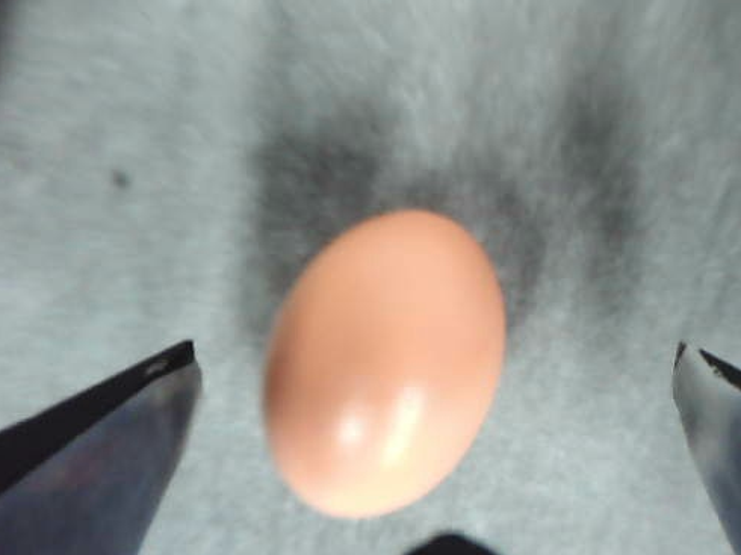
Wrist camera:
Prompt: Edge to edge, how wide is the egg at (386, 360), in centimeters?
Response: 4.3

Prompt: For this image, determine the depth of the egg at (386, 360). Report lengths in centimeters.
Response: 11.7

